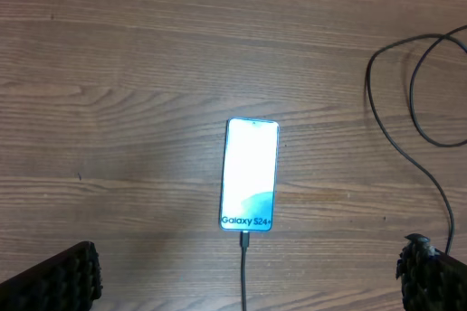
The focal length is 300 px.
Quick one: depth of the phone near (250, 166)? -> 41.9 cm or so.
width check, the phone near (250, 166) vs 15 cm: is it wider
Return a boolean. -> false
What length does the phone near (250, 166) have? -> About 15.7 cm, I think.
